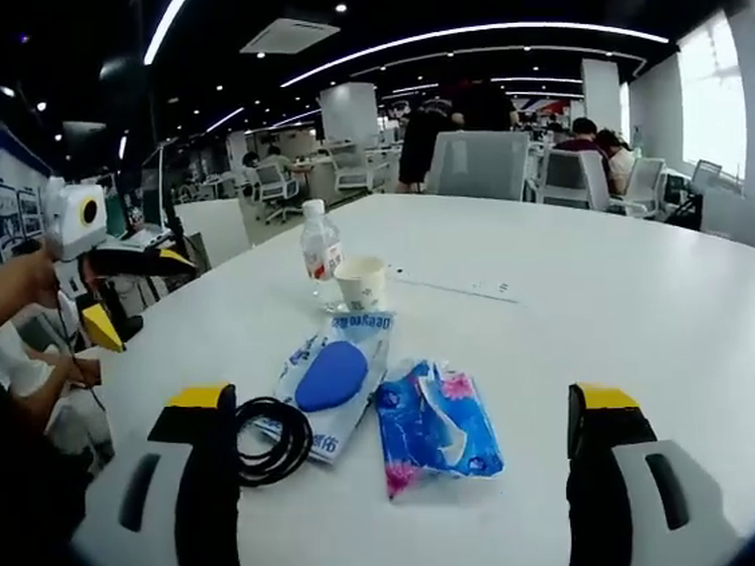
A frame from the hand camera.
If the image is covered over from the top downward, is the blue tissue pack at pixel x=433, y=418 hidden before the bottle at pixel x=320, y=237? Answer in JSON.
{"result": "no"}
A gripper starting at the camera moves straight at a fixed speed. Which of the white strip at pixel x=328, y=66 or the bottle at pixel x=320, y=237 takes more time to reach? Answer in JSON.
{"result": "the white strip"}
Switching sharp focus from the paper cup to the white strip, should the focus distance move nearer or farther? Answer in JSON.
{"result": "farther"}
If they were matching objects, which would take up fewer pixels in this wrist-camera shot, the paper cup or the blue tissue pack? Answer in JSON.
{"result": "the paper cup"}
